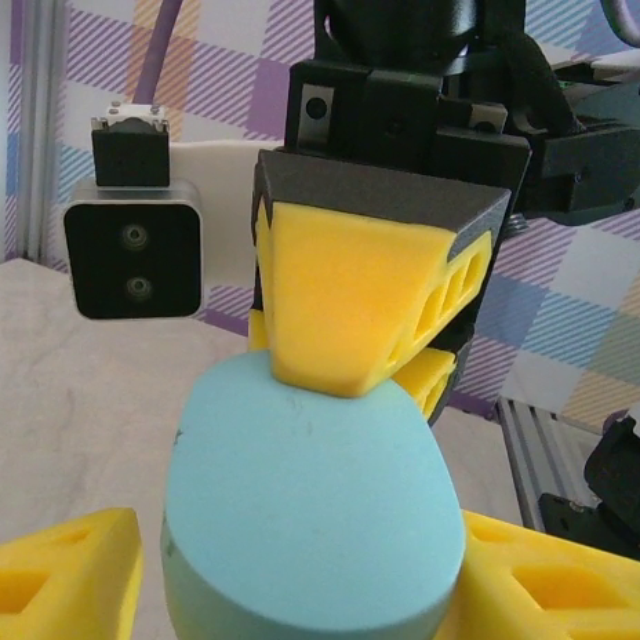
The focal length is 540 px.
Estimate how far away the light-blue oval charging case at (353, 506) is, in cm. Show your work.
True size: about 3.8 cm
Opposite edges: (166, 506), (458, 506)
Apparent size = 458 - 166 = 292 px
Depth = focal length * true size / apparent size = 540 * 3.8 / 292 = 7.0 cm
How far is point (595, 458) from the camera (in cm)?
43.9
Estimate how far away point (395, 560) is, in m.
0.063
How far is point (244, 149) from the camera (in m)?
0.174
